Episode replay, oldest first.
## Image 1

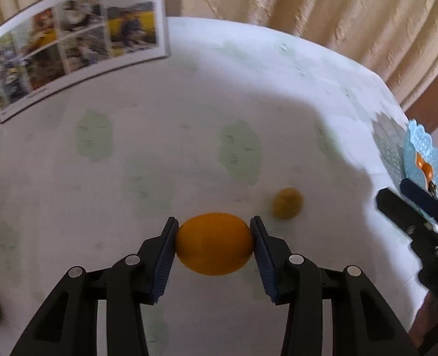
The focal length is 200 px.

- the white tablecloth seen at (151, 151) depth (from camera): 17.9 cm.
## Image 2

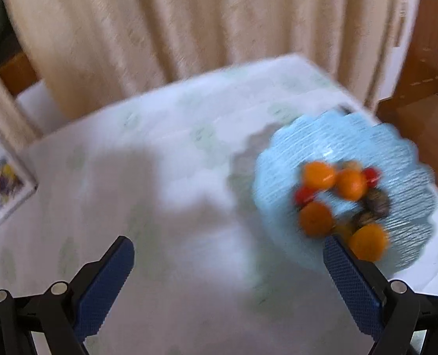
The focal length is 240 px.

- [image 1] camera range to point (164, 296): 13.0 cm.
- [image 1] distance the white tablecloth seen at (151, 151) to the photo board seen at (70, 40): 19.5 cm.
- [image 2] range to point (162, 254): 26.6 cm.
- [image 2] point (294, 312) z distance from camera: 20.8 cm.
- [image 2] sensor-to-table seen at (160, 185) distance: 32.1 cm.
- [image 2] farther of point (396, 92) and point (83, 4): Point (396, 92).
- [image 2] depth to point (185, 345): 20.2 cm.
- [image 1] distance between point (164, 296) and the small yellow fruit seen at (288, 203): 12.4 cm.
